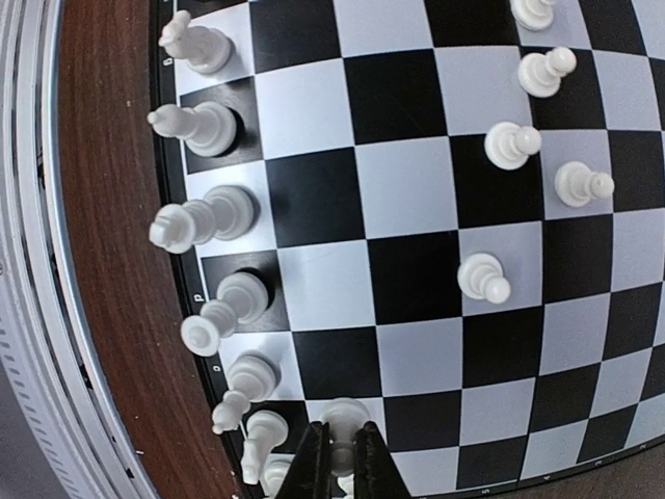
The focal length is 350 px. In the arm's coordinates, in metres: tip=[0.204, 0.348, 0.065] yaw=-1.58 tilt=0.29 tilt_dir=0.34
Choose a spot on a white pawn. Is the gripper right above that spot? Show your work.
White pawn: at (578, 184)
Spot straight below the gripper: (343, 435)
Error right in the image ~ 0.078 m
Error up in the image ~ 0.073 m
Image right, in the arm's axes = (cos(yaw), sin(yaw)) = (cos(-1.58), sin(-1.58)) = (-0.009, -1.000)
Image up, in the arm's axes = (-sin(yaw), cos(yaw)) = (1.000, -0.009)
Move = error right * image right + error up * image up = 0.078 * (-0.009, -1.000) + 0.073 * (1.000, -0.009) = (0.072, -0.079) m
New position = tip + move = (0.204, 0.348) + (0.072, -0.079) = (0.276, 0.269) m
Length of the move = sqrt(0.072**2 + (-0.079)**2) = 0.107 m
Lined up (within 0.02 m)? 0.107 >= 0.02, so no
